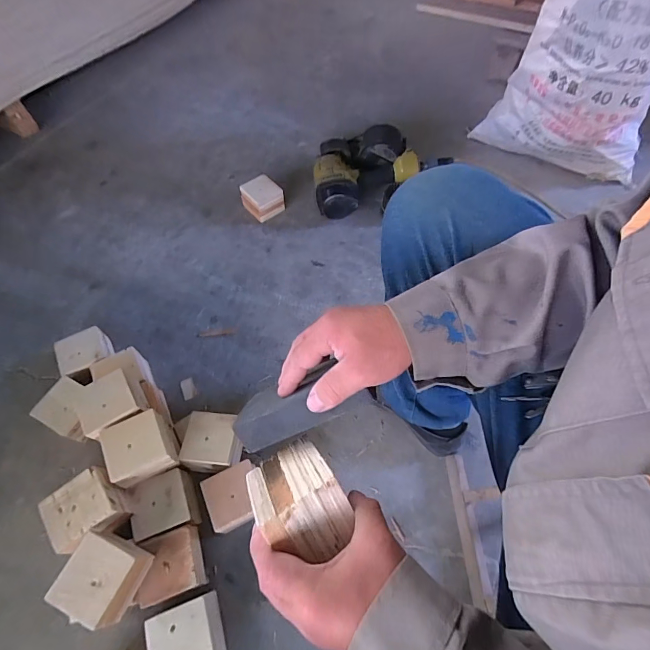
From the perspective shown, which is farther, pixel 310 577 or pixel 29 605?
pixel 29 605

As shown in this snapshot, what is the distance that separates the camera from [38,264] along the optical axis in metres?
1.09

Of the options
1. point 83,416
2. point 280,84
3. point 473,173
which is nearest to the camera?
point 473,173

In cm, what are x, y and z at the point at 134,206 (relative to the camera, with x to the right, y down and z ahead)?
(-57.9, -36.2, 114.6)

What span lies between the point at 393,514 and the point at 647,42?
3.809ft

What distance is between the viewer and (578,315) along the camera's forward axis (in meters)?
0.31

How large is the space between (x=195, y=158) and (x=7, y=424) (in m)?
0.89

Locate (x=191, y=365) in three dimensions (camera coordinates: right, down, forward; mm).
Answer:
(-307, 92, 863)

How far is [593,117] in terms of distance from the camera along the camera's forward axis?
0.97 m

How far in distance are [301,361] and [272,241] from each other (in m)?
0.76

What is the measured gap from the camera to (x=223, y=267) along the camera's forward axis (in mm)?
1000

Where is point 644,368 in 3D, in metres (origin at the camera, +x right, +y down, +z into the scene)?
(0.165, 0.022, 0.195)

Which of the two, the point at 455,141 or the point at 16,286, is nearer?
the point at 16,286

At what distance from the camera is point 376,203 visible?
1.09 metres

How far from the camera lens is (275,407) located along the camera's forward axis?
0.36m

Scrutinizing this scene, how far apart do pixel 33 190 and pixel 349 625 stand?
151.9cm

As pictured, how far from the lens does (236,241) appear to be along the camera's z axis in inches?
41.32

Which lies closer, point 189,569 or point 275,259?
point 189,569

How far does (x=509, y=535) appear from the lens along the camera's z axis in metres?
0.24

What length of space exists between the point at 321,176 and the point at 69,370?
0.77 metres

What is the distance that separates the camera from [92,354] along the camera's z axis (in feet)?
2.63

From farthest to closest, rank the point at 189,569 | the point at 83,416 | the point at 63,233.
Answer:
1. the point at 63,233
2. the point at 83,416
3. the point at 189,569

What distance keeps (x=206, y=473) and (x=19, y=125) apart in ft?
4.37
